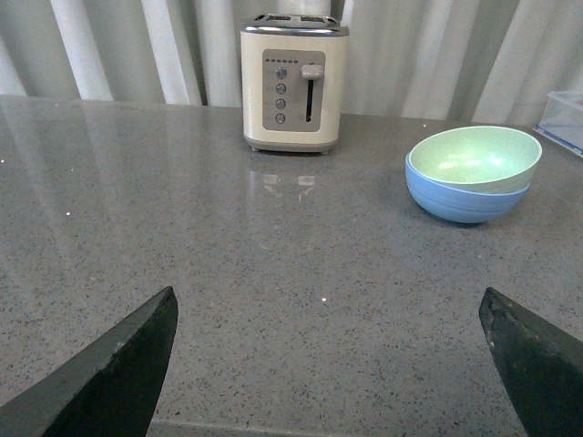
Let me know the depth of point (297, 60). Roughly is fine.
Roughly 49 cm from the viewpoint.

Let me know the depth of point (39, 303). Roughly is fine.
Roughly 29 cm from the viewpoint.

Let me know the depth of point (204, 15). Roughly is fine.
Roughly 69 cm from the viewpoint.

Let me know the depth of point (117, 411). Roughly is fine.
Roughly 7 cm from the viewpoint.

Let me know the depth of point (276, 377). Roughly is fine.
Roughly 24 cm from the viewpoint.

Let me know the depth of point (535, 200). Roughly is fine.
Roughly 48 cm from the viewpoint.

